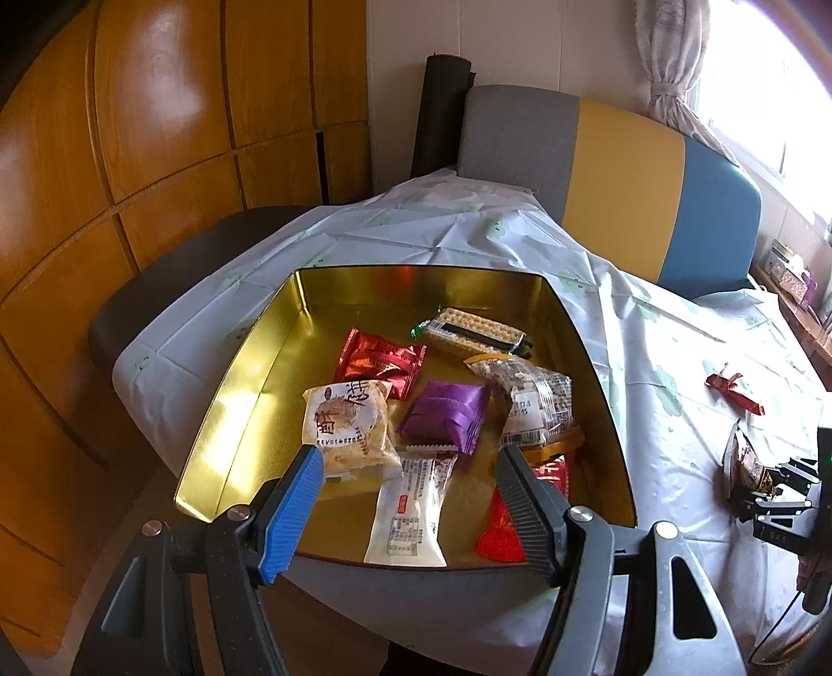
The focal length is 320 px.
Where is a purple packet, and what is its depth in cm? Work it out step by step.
Location: (446, 415)
Edge pixels: (408, 410), (483, 421)
Size in pixels = sqrt((483 - 408)^2 + (421 - 410)^2) = 76 px
Real size: about 5.3 cm
Depth = focal length * real size / size in pixels = 320 * 5.3 / 76 = 22.3 cm
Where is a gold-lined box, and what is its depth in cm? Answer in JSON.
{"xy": [249, 384], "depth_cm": 25.1}
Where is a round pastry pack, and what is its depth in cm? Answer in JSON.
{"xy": [349, 421], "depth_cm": 22.0}
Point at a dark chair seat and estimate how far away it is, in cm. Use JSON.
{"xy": [171, 271], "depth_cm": 48.3}
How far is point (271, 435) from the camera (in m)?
0.238
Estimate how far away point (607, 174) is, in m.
0.712
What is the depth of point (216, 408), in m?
0.200
